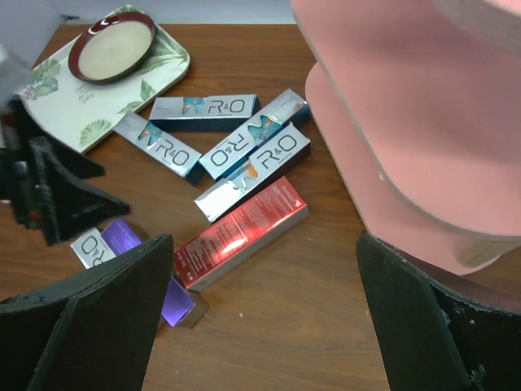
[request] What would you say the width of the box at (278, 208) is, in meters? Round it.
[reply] 0.06 meters
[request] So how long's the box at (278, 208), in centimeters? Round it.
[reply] 19 centimeters
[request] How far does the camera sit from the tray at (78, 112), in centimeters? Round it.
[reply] 64 centimeters
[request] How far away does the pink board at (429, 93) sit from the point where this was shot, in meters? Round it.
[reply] 0.28 meters
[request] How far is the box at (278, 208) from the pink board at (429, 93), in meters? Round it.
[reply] 0.23 meters
